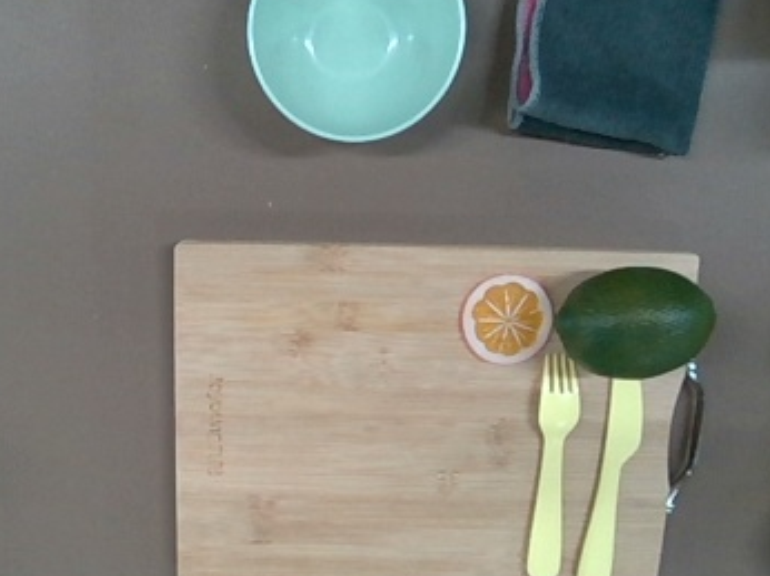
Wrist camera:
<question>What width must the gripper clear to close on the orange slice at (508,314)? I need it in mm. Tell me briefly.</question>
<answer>A grasp on the orange slice at (508,314) requires a jaw opening of about 56 mm.</answer>
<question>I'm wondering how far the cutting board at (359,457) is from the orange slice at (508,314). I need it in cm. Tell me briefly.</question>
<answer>distance from the orange slice at (508,314) to the cutting board at (359,457) is roughly 13.3 cm</answer>
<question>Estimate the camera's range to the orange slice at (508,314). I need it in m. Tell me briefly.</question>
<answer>From the viewpoint of this photo, the orange slice at (508,314) is 0.541 m away.</answer>
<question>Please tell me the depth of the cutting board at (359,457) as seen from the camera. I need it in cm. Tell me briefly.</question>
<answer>The camera is separated from the cutting board at (359,457) by 56.9 cm.</answer>
